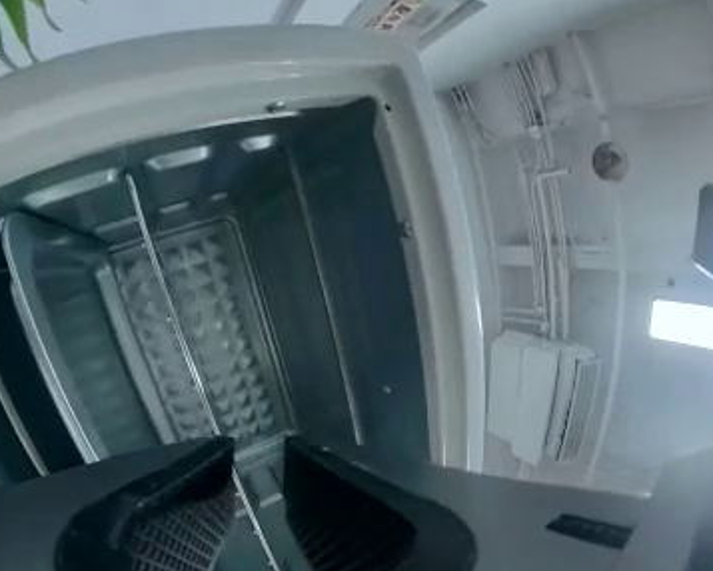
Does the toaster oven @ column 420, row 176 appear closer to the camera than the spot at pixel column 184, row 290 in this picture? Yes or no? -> Yes
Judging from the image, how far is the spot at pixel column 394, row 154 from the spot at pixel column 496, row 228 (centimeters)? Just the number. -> 248.6
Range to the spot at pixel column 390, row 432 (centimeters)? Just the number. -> 18.9
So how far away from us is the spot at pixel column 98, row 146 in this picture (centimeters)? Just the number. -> 6.6
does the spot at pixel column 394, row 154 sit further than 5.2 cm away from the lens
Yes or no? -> Yes
